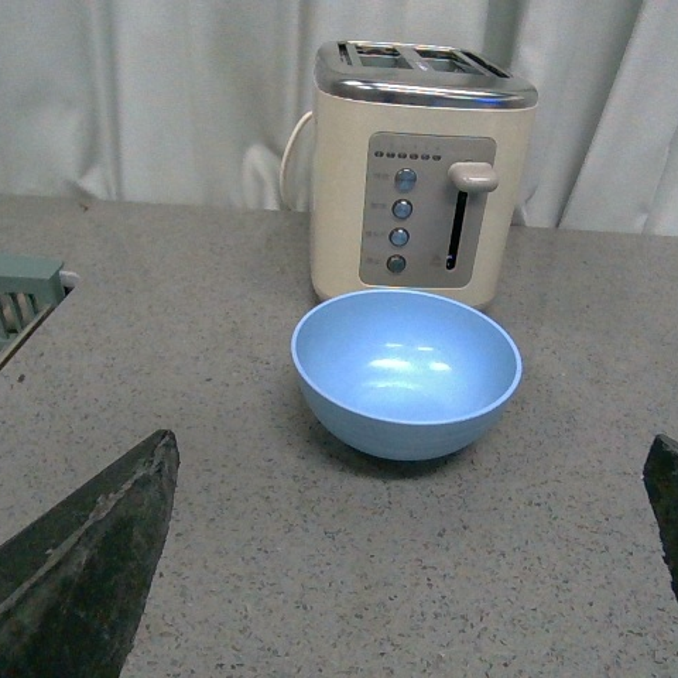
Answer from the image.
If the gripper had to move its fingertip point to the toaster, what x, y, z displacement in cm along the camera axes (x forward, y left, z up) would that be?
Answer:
27.4, -3.5, 16.6
